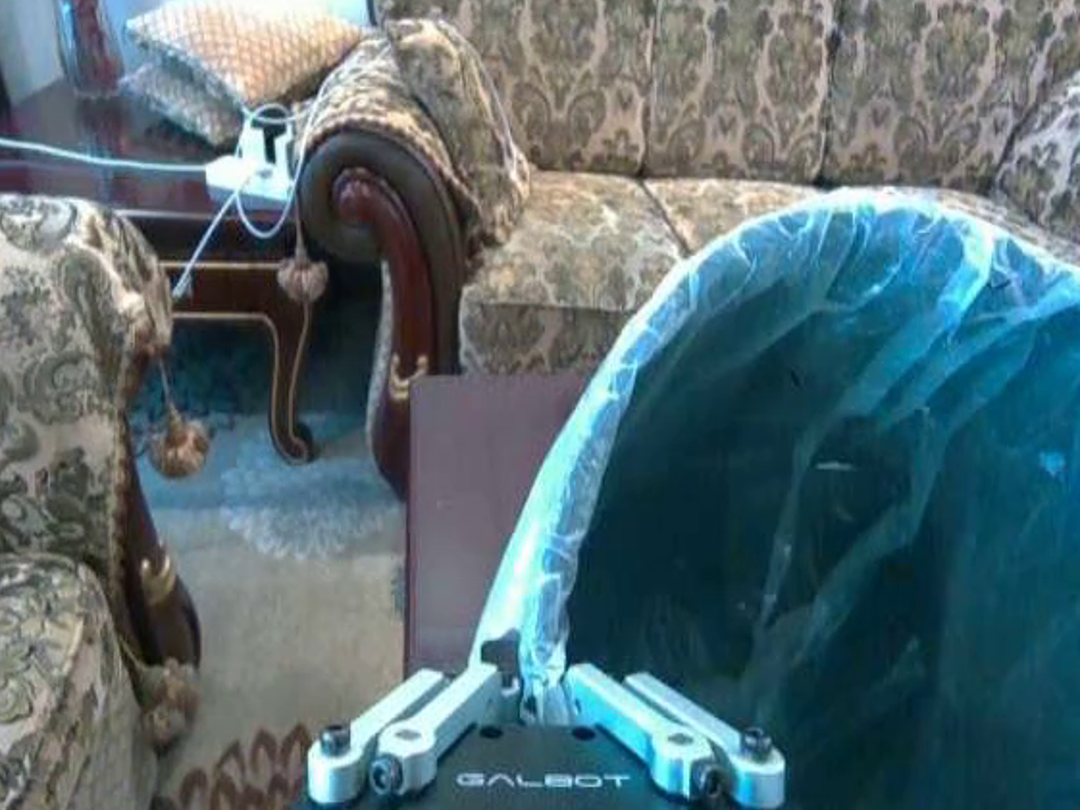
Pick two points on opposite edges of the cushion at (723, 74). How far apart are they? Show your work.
Physical span ≈ 49.1 cm
Edge pixels: (654, 70), (827, 82)
Apparent span = sqrt((827 - 654)^2 + (82 - 70)^2) = 173 px
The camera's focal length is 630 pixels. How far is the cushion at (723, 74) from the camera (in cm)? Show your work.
Distance = focal length * physical span / apparent span = 630 * 49.1 / 173 = 178.8 cm
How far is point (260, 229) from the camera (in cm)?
123.3
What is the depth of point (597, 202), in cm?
153.7
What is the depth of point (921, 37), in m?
1.67
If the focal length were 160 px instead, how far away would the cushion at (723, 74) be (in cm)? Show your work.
Distance = focal length * physical span / apparent span = 160 * 49.1 / 173 = 45.4 cm
